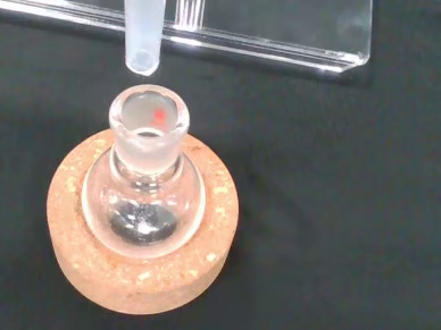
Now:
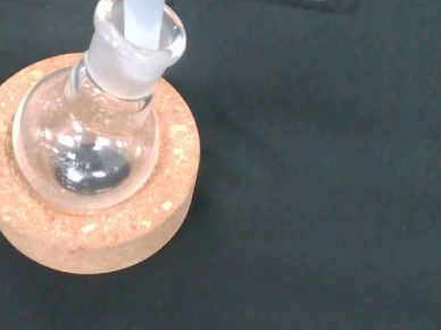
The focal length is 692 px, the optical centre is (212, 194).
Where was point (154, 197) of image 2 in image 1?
[199, 250]
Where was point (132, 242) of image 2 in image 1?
[180, 288]
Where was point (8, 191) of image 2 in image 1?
[77, 242]
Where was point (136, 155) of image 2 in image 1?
[185, 213]
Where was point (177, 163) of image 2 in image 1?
[219, 220]
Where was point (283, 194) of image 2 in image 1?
[307, 247]
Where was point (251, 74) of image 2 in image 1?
[280, 140]
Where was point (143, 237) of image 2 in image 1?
[190, 284]
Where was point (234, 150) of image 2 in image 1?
[265, 207]
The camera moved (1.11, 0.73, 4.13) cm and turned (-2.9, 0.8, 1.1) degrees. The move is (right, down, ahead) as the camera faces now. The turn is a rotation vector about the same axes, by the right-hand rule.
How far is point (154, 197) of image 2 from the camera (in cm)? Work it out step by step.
Same point in image 1: (199, 250)
Lens distortion: small
With the camera's turn undone = (199, 250) rotated by (2.9, -0.8, -1.1) degrees = (190, 215)
Parallax in x = 190 - 154 = 36 px
Pixels from centre = 190 - 212 = -22 px
Depth = (focal length * move right - pixels from centre * move ahead) / parallax = (692 * 1.11 - (-22) * 4.13) / 36 = (768.12 - (-90.86)) / 36 = 858.98 / 36 = 23.9 cm
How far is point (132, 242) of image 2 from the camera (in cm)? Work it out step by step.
Same point in image 1: (180, 288)
Lens distortion: small
With the camera's turn undone = (180, 288) rotated by (2.9, -0.8, -1.1) degrees = (172, 253)
Parallax in x = 172 - 132 = 40 px
Pixels from centre = 172 - 212 = -40 px
Depth = (focal length * move right - pixels from centre * move ahead) / parallax = (692 * 1.11 - (-40) * 4.13) / 40 = (768.12 - (-165.2)) / 40 = 933.32 / 40 = 23.3 cm
